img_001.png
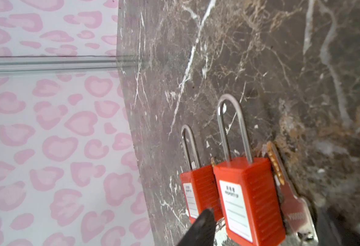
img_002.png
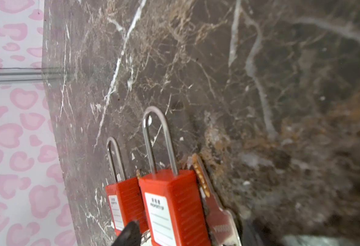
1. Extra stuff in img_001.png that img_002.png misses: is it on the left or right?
left
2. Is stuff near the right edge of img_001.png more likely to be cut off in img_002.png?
no
